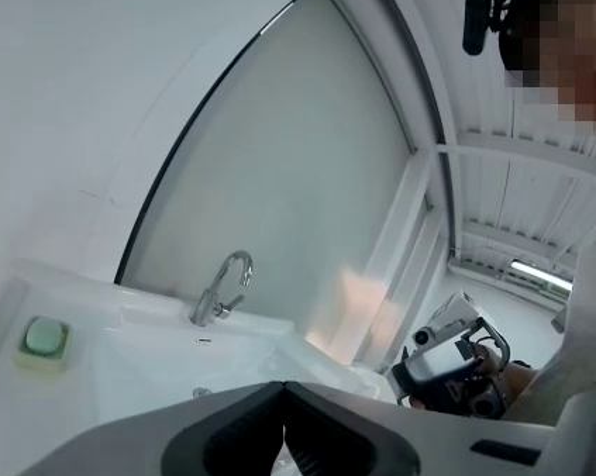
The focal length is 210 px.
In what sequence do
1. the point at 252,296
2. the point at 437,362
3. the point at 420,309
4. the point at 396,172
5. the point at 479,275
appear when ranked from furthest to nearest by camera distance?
the point at 479,275, the point at 420,309, the point at 396,172, the point at 252,296, the point at 437,362

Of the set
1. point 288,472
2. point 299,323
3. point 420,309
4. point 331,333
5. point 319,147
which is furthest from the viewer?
point 420,309

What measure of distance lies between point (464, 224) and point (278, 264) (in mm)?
3357

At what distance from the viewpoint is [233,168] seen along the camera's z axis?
76.5cm

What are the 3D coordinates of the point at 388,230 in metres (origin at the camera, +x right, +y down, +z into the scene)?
(0.749, -0.079, 1.737)

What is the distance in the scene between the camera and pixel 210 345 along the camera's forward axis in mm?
529

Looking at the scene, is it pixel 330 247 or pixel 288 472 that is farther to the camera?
pixel 330 247

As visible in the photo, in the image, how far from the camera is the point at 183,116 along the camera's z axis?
48.5cm

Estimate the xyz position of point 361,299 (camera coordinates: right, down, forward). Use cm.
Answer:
(51.5, 47.9, 162.9)

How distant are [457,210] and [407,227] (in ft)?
4.791

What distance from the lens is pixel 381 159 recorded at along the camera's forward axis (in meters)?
1.506

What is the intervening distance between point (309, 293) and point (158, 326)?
0.878 metres

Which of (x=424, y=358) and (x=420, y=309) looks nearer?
(x=424, y=358)

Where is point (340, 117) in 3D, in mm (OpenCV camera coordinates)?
(233, -663, 1124)

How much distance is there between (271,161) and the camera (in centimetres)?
87.4

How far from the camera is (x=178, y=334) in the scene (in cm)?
46.2

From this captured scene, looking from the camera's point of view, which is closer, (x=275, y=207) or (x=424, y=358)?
(x=424, y=358)

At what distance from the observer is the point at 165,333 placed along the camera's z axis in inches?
17.11

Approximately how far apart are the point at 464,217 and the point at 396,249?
7.266 ft

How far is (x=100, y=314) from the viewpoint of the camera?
0.351 m

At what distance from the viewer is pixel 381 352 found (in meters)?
2.234

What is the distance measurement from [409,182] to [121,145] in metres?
1.994

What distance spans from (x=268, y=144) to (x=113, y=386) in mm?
931
